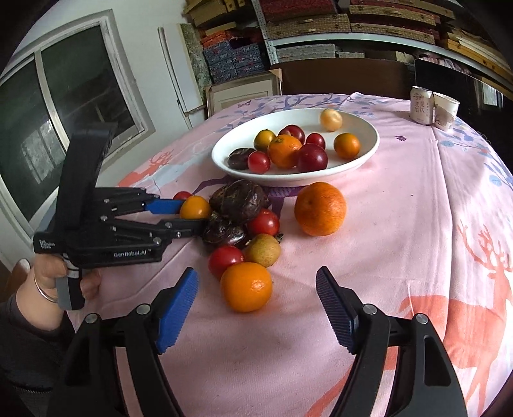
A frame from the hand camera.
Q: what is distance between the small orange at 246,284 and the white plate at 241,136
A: ~293 millimetres
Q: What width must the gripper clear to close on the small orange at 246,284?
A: ~34 millimetres
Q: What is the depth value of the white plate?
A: ~343 millimetres
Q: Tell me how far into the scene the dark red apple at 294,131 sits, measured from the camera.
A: ~258 millimetres
